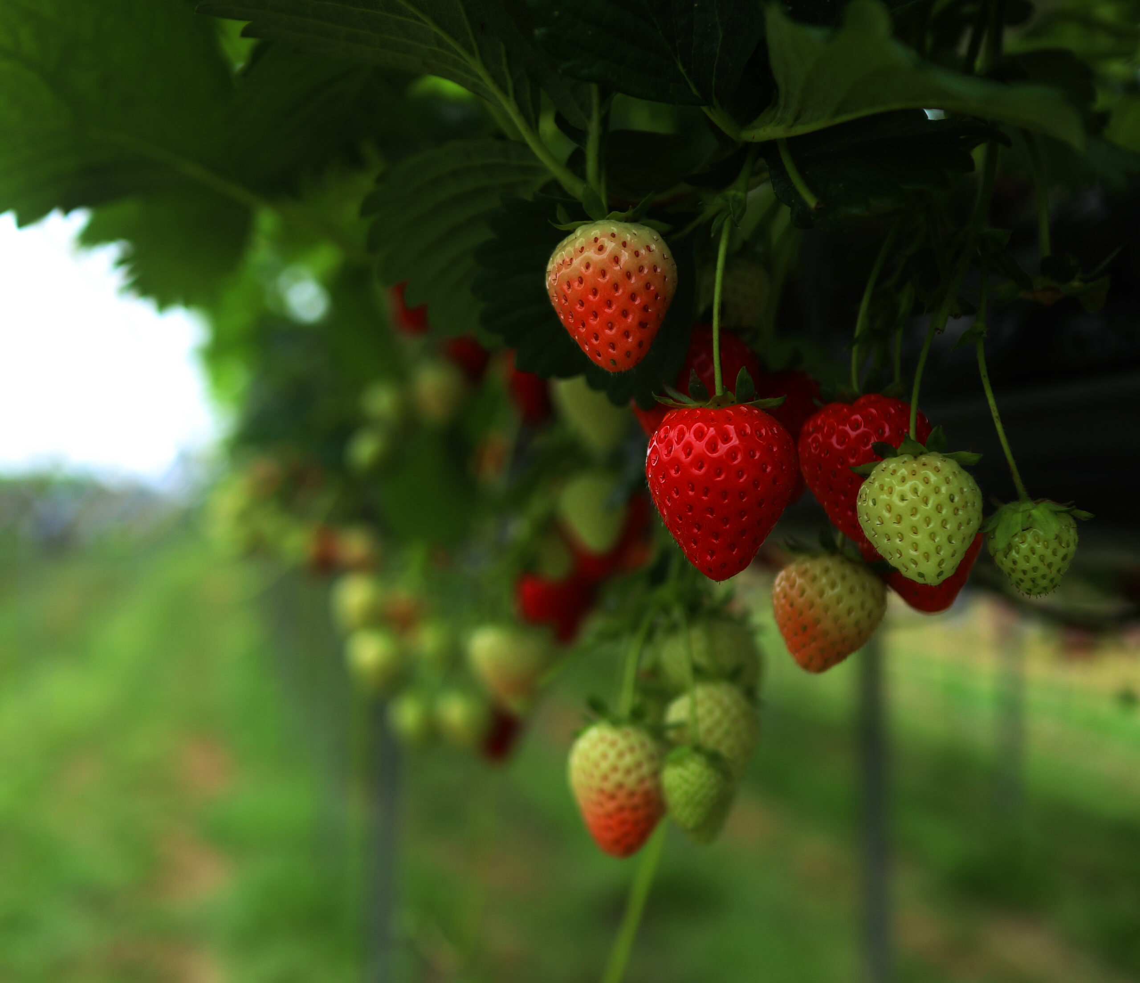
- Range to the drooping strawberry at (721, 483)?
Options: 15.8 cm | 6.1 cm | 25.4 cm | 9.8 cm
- 25.4 cm
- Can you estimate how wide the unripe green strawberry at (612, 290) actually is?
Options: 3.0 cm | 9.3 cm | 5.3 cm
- 3.0 cm
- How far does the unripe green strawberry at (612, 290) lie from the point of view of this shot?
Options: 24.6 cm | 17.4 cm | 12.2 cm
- 24.6 cm
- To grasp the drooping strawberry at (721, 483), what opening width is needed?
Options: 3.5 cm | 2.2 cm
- 3.5 cm
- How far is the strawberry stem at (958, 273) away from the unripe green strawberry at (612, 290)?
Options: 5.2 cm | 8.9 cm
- 8.9 cm
